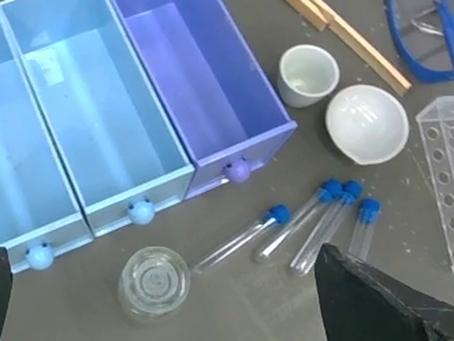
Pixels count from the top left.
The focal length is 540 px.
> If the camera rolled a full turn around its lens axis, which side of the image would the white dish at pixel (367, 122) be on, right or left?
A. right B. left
A
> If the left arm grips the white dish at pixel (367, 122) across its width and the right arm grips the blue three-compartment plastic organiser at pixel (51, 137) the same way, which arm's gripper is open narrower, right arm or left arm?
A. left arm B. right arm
A
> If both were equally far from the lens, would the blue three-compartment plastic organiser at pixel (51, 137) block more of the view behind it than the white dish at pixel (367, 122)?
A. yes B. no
A
